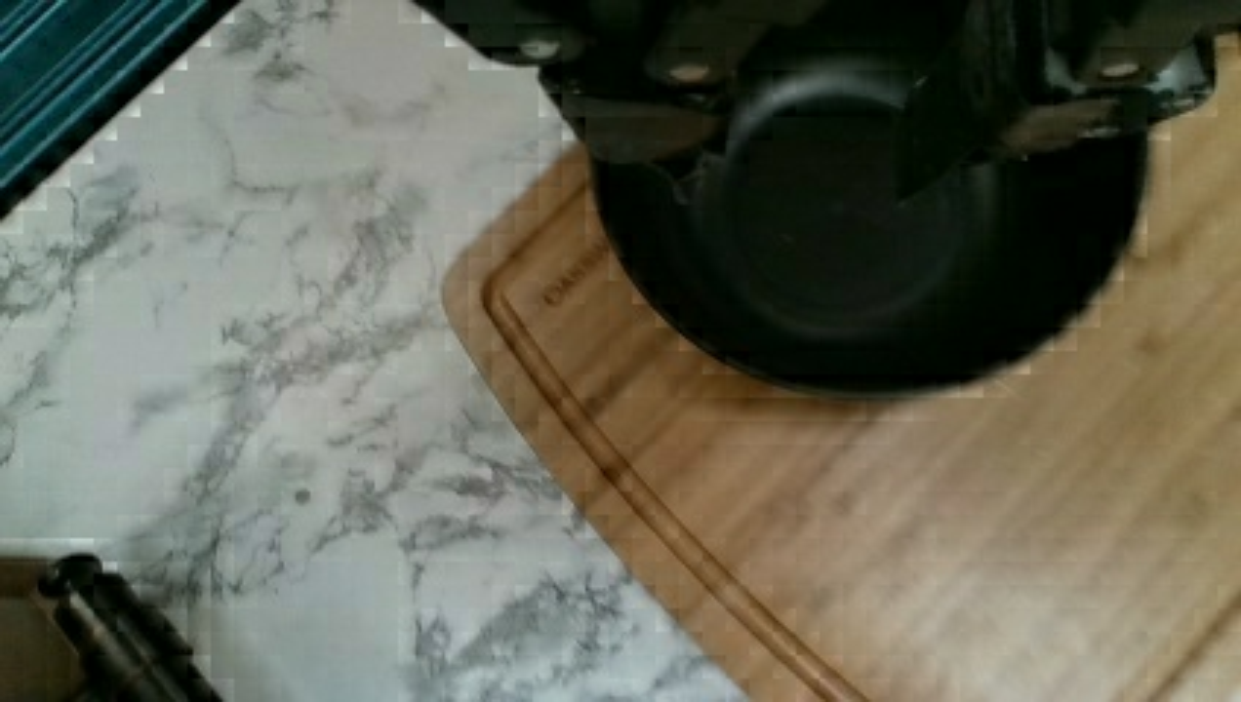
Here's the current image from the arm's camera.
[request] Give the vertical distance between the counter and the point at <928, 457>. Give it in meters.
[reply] 0.015 metres.
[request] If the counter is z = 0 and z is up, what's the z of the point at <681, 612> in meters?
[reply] 0.016 metres.
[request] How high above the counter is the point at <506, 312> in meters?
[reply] 0.019 metres.
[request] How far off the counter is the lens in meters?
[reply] 0.344 metres.
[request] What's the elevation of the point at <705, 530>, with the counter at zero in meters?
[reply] 0.017 metres.
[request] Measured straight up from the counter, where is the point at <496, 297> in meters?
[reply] 0.019 metres.
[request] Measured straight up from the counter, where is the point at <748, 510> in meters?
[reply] 0.016 metres.
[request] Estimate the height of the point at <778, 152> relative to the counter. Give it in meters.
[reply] 0.021 metres.
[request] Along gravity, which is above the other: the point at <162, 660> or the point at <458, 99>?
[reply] The point at <162, 660>.
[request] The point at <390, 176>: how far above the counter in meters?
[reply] 0.000 metres.
